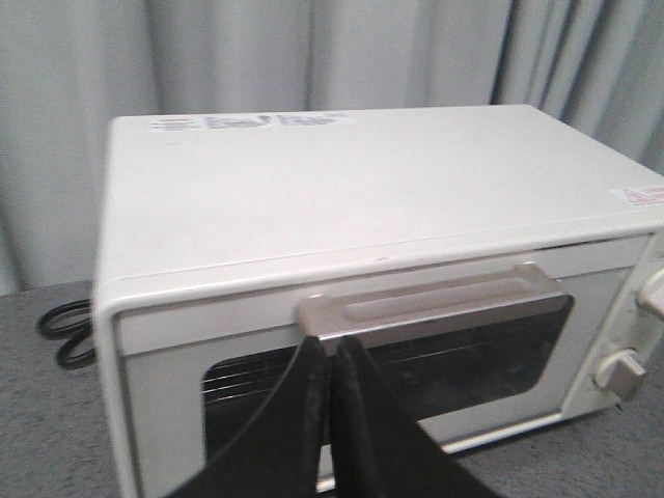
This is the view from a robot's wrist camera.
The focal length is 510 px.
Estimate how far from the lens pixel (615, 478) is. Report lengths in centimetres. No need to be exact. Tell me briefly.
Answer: Estimated at 37 cm.
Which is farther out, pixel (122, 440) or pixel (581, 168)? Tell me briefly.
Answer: Pixel (581, 168) is more distant.
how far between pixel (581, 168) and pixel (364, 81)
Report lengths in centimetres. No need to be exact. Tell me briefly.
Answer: Around 22 cm, point to point.
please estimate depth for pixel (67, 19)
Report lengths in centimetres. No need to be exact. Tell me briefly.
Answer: I'd say 41 cm.
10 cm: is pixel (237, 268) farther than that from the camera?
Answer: yes
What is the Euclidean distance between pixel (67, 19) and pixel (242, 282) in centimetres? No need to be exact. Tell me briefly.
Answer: They're about 32 cm apart.
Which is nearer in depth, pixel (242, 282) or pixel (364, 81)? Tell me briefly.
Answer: Pixel (242, 282).
